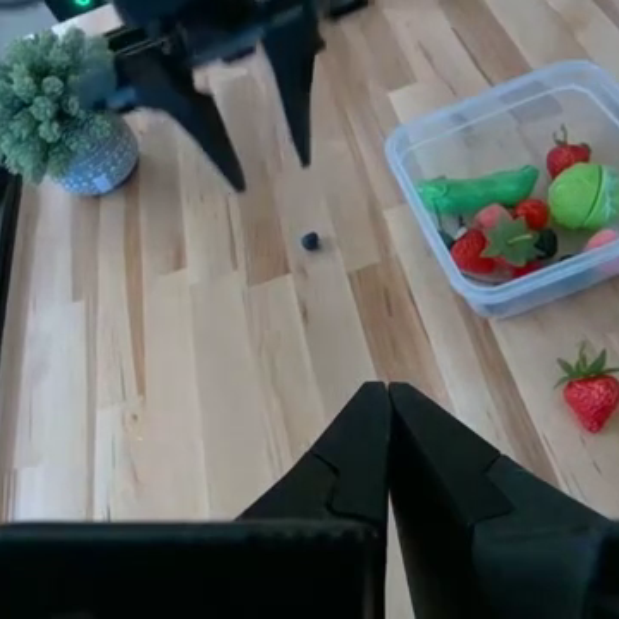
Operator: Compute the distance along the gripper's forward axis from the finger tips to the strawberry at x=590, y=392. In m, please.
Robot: 0.199
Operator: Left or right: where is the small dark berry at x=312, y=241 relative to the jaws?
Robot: left
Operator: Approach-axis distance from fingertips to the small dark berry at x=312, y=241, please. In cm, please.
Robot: 36.3
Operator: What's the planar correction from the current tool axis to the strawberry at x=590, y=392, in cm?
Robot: right: 13.5 / down: 10.1
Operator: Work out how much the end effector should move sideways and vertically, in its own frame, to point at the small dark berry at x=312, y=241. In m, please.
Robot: left: 0.039 / down: 0.046
